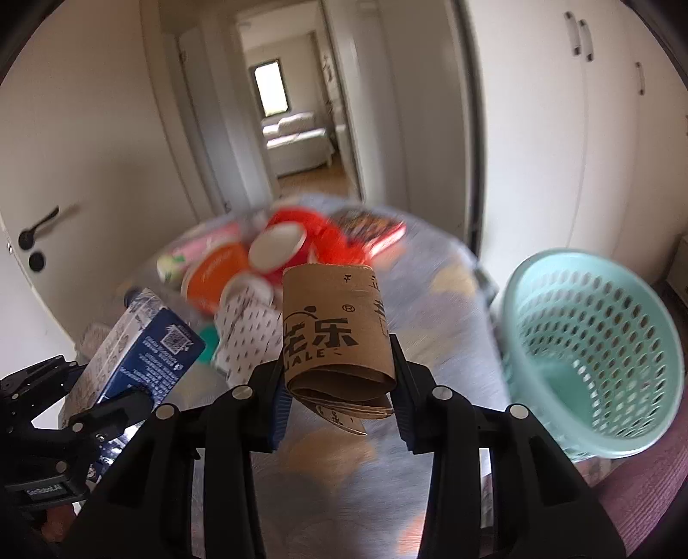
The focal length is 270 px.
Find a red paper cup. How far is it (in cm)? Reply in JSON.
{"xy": [280, 247], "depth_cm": 21.4}
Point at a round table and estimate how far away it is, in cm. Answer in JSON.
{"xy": [430, 309], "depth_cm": 21.4}
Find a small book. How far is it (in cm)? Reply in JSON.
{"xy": [374, 228], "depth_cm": 29.8}
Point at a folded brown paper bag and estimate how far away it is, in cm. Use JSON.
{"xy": [336, 331], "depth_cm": 9.6}
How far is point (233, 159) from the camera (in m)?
1.986
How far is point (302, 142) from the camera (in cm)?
325.0
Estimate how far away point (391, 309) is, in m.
0.225
